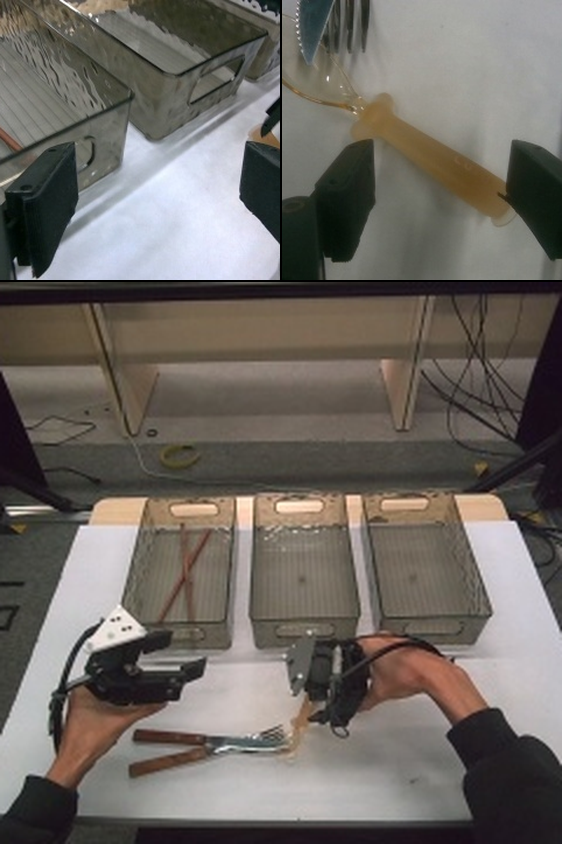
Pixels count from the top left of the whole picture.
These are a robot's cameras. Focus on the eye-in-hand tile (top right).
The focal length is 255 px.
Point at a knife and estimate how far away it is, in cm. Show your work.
Pixel: (311, 29)
Edges: (297, 28), (323, 32)
Span in the image = sqrt((323 - 297)**2 + (32 - 28)**2) = 26 px
Physical span ~ 1.1 cm
Distance from the camera = focal length * physical span / span in the image = 255 * 1.1 / 26 = 10.8 cm
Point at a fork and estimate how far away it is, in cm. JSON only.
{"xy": [346, 20], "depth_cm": 11.7}
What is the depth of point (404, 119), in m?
0.121
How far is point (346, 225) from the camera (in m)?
0.066
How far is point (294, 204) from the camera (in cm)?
6.2
